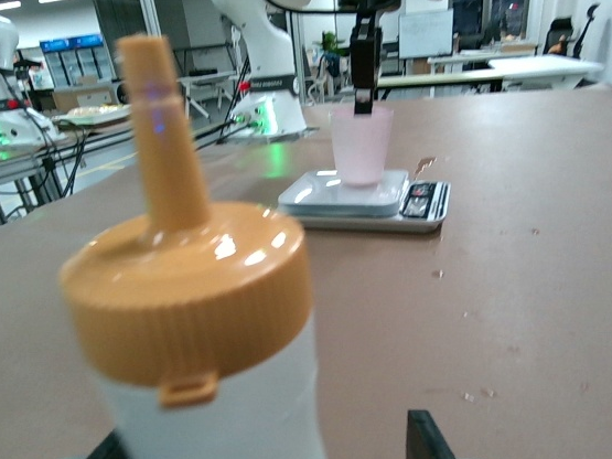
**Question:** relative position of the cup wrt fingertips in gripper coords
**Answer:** Go 66 mm to the right, 165 mm up and 347 mm forward.

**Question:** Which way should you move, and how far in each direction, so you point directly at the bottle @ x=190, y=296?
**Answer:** Adjust 11 mm to the left and 64 mm up.

